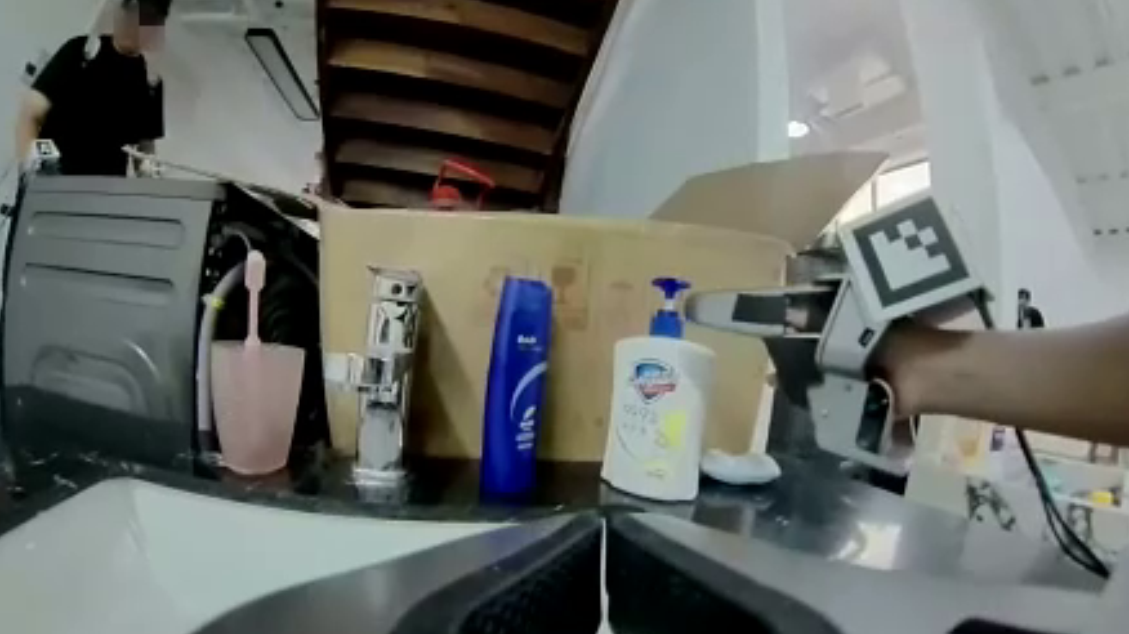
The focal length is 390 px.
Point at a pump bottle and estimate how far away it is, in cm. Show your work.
Pixel: (661, 413)
Opposite edges: (615, 382), (707, 395)
Apparent span = sqrt((707 - 615)^2 + (395 - 382)^2) = 93 px
Real span: about 8.3 cm
Depth = focal length * real span / apparent span = 390 * 8.3 / 93 = 34.8 cm
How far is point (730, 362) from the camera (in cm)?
46.0
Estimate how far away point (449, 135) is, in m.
1.91
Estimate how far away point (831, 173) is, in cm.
55.0
